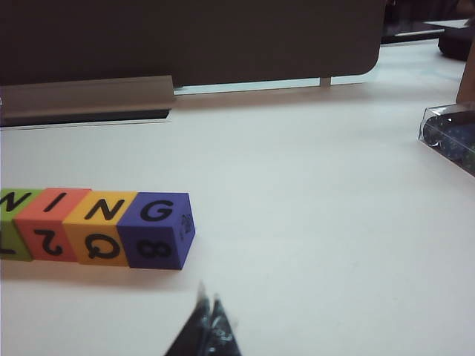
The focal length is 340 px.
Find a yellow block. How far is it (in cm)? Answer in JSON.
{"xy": [90, 225], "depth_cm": 29.6}
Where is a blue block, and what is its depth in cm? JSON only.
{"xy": [156, 228], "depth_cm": 28.6}
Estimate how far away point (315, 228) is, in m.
0.346
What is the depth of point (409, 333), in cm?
24.3
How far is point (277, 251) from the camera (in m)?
0.322
